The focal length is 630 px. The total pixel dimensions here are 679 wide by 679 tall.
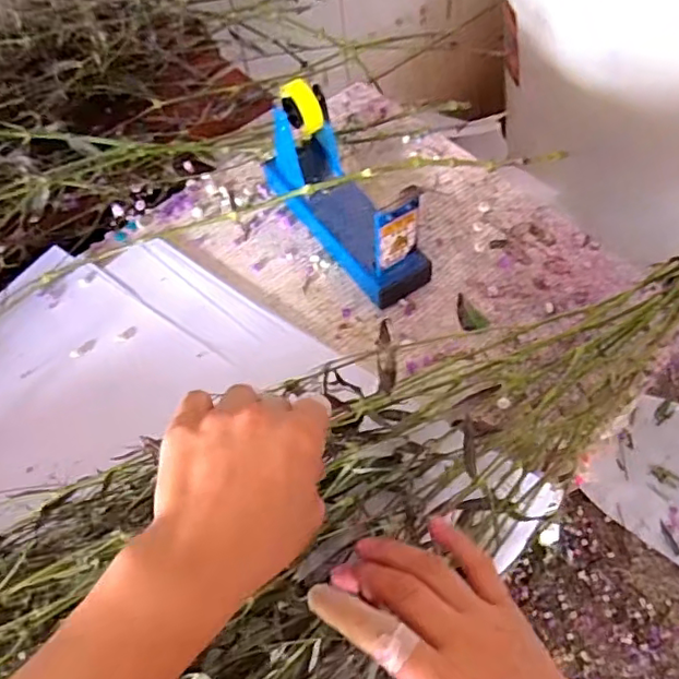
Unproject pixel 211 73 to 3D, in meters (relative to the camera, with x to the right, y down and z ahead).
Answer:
(-0.147, -0.305, 0.757)

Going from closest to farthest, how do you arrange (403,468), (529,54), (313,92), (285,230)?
1. (403,468)
2. (313,92)
3. (285,230)
4. (529,54)

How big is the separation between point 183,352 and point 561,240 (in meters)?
0.38

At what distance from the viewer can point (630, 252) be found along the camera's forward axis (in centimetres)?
125.3

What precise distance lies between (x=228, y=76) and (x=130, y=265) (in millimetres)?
294

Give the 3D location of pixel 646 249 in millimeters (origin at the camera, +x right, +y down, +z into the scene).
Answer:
(615, -180, 1245)

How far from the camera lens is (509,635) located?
32.3 centimetres

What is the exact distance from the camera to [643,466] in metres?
1.11

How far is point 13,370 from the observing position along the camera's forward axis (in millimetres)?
579

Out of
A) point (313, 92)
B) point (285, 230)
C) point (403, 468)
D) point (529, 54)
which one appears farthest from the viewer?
point (529, 54)

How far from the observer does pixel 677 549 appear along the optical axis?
1039mm

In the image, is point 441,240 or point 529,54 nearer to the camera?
point 441,240

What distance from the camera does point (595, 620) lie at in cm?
99.0

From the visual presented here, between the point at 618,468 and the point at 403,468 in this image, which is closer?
the point at 403,468

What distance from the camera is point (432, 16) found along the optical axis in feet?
4.24

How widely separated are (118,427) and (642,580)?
0.91 meters

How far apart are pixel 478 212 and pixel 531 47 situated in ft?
1.87

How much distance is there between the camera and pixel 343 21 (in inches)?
45.16

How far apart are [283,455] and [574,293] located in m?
0.39

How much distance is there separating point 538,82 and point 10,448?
0.98 metres

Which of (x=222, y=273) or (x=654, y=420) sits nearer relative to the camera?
(x=222, y=273)

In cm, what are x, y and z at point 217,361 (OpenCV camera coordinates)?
(-10.8, 2.1, 56.7)

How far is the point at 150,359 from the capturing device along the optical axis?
0.57 metres
